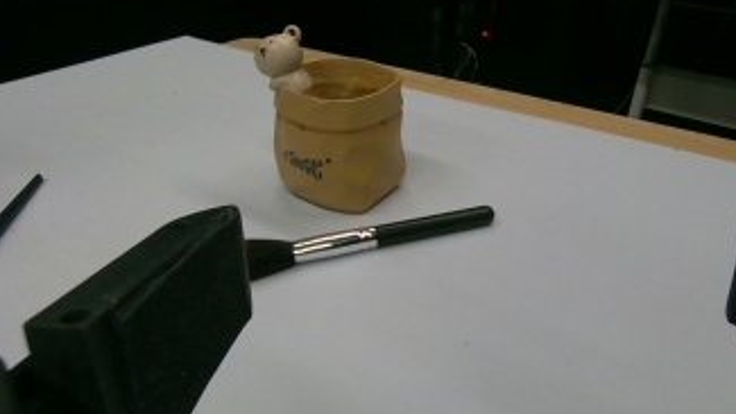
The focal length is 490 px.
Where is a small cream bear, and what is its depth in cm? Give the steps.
Position in the image: (279, 53)
Edges: (255, 65), (302, 56)
Span in pixels = sqrt((302 - 255)^2 + (65 - 56)^2) = 48 px
Physical span ≈ 2.6 cm
Depth = focal length * physical span / span in pixels = 490 * 2.6 / 48 = 26.5 cm
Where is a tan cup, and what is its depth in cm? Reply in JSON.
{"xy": [338, 150], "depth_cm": 28.3}
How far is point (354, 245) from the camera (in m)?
0.272
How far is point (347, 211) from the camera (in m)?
0.308
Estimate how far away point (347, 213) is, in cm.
31.1
